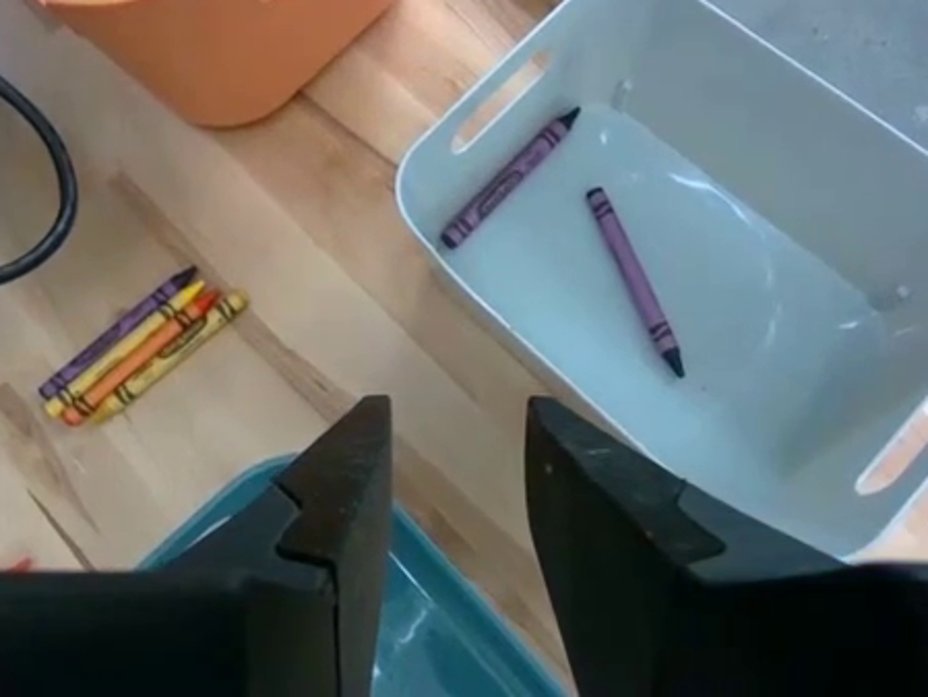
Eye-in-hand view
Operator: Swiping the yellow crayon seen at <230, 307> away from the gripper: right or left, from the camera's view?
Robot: Left.
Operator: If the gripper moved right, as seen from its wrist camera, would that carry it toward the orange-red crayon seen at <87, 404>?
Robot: No.
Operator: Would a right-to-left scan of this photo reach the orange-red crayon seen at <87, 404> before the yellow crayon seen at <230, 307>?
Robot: No.
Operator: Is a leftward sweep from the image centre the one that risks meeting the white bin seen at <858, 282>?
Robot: No.
